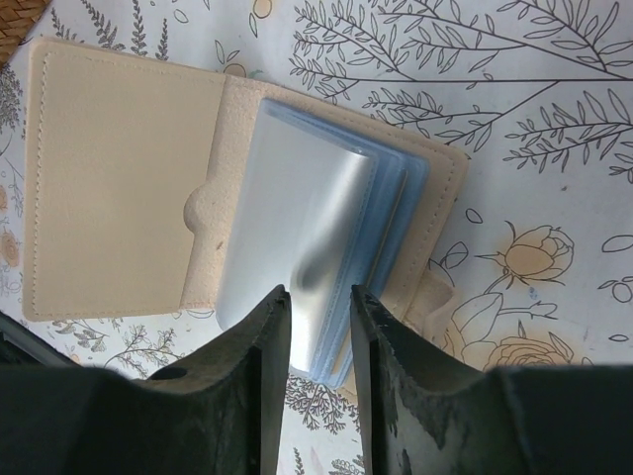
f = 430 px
In a left-right mirrored copy of this photo, which side shows the tan card holder at (141, 121), left or right?
[A] left
[B] right
Answer: [B] right
If the gripper is at the image centre, which way, right or left, must it move in the image to reach the tan card holder at (141, 121)?
[A] right
[B] left
Answer: [B] left
